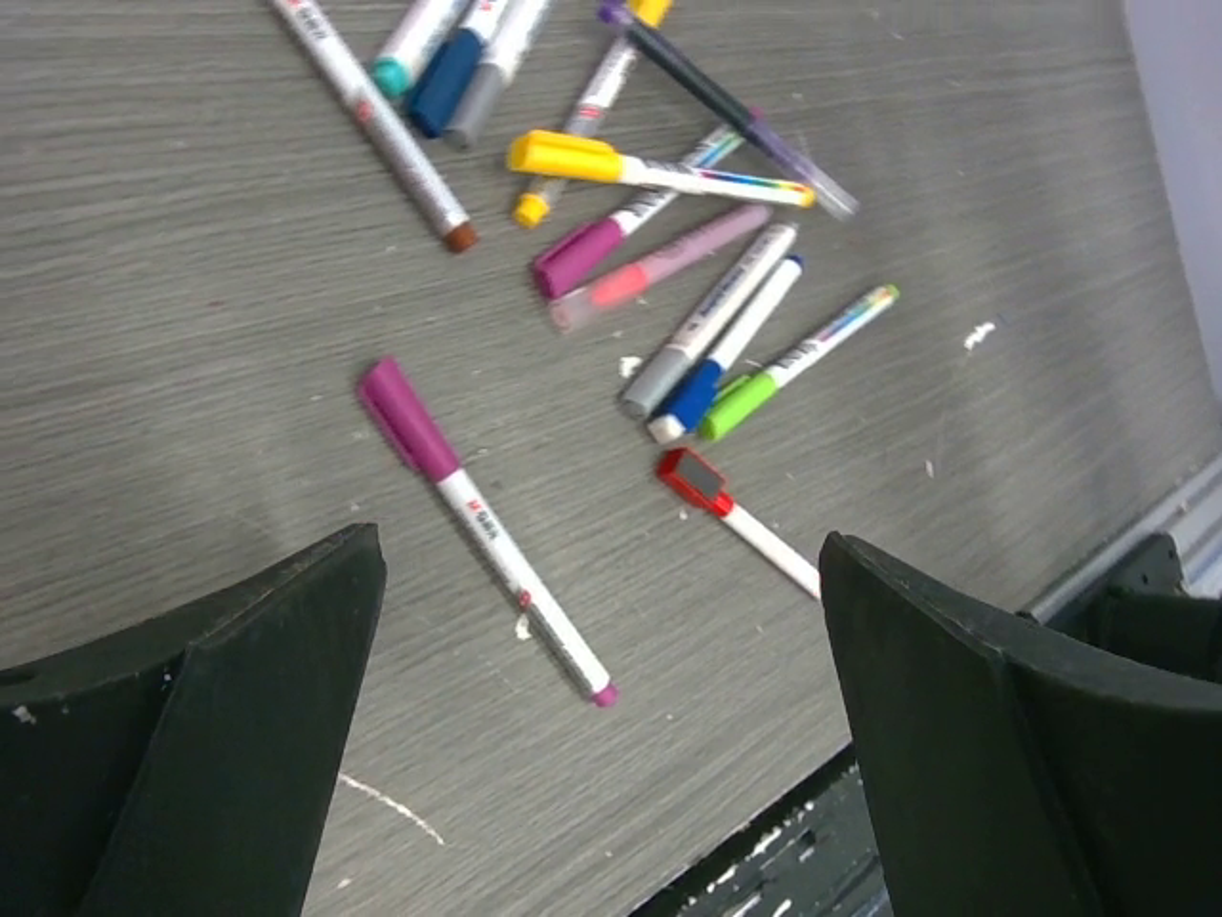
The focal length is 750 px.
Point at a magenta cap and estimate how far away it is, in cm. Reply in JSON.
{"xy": [388, 396], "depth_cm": 23.4}
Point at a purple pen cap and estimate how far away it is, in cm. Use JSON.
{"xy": [575, 256], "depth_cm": 27.1}
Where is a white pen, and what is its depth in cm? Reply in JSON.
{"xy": [434, 201], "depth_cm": 24.7}
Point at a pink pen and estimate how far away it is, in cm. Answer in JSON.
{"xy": [575, 310], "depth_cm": 27.2}
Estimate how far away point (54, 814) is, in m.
0.062
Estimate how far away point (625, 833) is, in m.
0.274
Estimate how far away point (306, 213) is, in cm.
23.3
